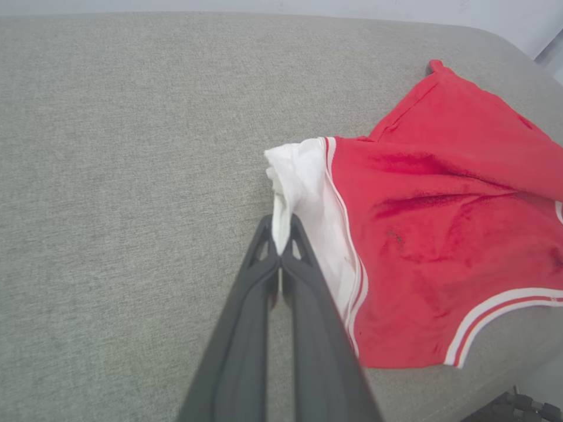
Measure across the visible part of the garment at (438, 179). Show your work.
True span ~ 22.0 cm
Opposite edges: (396, 107), (514, 309)
Span in pixels = sqrt((514 - 396)**2 + (309 - 107)**2) = 234 px
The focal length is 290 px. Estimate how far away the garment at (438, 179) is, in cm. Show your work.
Depth = focal length * true span / span in pixels = 290 * 22.0 / 234 = 27.3 cm
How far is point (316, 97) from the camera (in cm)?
30.2
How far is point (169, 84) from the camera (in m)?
0.273
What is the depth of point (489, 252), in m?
0.245
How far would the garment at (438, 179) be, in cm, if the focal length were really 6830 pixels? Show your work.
Depth = focal length * true span / span in pixels = 6830 * 22.0 / 234 = 642.1 cm
